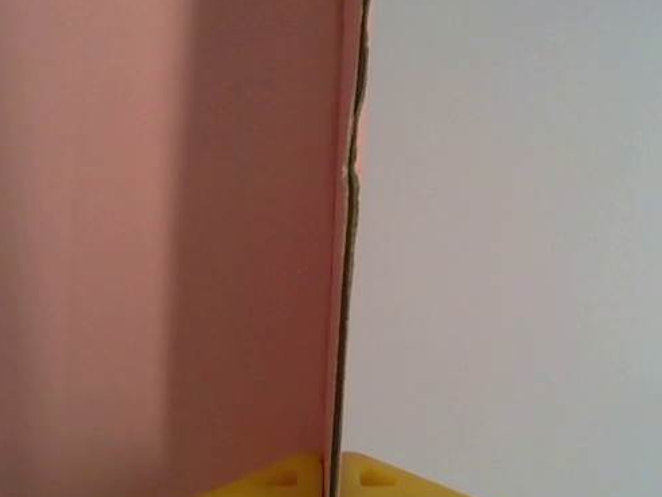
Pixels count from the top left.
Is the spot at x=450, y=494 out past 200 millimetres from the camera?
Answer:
No
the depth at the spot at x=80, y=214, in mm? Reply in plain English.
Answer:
It's 104 millimetres away.
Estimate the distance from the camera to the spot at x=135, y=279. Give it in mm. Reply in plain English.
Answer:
That's 107 millimetres.
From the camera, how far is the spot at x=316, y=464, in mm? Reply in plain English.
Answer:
83 millimetres, roughly.
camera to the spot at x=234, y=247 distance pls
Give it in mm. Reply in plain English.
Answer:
That's 108 millimetres.
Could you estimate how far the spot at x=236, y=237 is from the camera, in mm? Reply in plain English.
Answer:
108 millimetres.
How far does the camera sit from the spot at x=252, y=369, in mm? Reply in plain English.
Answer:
110 millimetres.
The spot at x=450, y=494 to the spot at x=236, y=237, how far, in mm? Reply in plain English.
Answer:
Approximately 63 millimetres.
